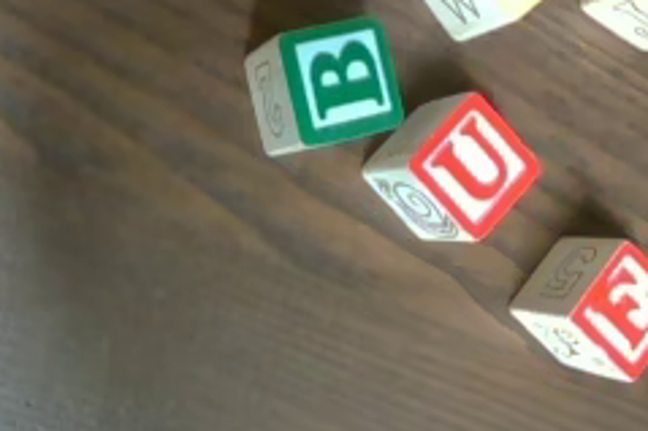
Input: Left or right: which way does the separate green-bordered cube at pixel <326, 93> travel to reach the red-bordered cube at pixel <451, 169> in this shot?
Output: right
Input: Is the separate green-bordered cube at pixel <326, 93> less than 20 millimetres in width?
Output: nope
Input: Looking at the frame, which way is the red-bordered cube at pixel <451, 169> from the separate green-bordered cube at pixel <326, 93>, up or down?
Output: down
